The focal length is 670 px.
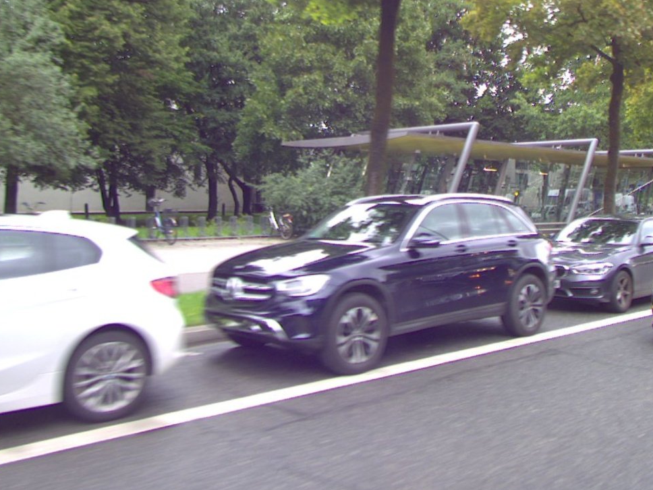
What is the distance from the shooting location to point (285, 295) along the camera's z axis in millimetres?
5961

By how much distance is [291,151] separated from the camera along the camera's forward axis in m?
28.0

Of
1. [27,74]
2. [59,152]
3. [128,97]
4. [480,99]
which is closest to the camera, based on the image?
[27,74]

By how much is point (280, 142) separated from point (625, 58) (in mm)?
14441

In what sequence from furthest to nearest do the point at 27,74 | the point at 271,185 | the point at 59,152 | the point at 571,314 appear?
the point at 271,185 > the point at 59,152 > the point at 27,74 > the point at 571,314

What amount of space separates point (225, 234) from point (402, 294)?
1518cm

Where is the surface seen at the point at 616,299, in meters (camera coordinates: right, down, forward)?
(4.18, 0.75, 9.77)

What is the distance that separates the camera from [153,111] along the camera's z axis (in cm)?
3008

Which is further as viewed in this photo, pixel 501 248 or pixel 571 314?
pixel 571 314

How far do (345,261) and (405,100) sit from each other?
22585 mm

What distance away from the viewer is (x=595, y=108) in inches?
1560

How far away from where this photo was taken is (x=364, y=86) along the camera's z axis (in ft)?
93.0

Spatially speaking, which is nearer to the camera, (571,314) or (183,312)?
(183,312)

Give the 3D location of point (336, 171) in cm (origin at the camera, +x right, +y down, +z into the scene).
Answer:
(34, -245, 2314)

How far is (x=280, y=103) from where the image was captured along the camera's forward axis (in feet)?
89.8

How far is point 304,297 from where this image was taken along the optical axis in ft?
19.5

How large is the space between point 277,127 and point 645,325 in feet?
64.5

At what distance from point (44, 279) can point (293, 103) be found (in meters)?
23.1

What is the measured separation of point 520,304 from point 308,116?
20259 mm

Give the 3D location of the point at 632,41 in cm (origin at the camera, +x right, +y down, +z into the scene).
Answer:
(697, -447, 1512)

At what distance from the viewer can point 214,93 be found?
35351mm

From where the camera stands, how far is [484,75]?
4959 centimetres

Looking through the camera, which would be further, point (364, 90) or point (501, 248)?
point (364, 90)
